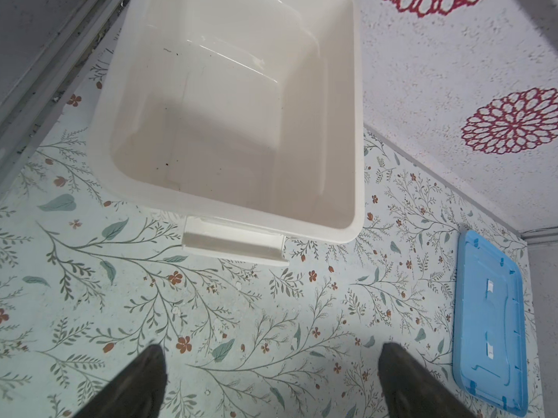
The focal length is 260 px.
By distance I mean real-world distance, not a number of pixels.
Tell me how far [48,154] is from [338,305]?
1.439 ft

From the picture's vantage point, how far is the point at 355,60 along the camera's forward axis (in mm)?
313

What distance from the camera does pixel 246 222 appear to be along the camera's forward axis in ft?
0.665

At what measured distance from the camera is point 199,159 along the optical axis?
0.377m

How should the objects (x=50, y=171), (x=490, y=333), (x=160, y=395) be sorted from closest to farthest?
(x=160, y=395)
(x=50, y=171)
(x=490, y=333)

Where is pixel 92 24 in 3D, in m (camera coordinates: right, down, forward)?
(-0.271, -0.251, 0.375)

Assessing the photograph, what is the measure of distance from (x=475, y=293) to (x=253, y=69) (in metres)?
0.664

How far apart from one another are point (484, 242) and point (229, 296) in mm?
655

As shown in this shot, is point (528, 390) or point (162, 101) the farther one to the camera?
point (528, 390)

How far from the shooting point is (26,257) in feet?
0.875

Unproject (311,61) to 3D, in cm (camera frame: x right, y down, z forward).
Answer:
(5.1, -21.8, 41.0)

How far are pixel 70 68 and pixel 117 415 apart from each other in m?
0.431

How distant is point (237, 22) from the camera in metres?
0.385

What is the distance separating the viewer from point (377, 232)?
507 millimetres

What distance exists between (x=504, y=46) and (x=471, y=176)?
34.5 centimetres

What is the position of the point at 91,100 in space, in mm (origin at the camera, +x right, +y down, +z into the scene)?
(-240, -130, 330)

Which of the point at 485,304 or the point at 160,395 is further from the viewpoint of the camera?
the point at 485,304

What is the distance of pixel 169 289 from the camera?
12.65 inches

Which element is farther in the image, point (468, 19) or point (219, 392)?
point (468, 19)

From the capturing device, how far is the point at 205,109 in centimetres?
40.0

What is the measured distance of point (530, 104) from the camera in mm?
475

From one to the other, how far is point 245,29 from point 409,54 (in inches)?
11.09

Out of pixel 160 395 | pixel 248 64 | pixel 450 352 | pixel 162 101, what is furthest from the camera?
pixel 450 352
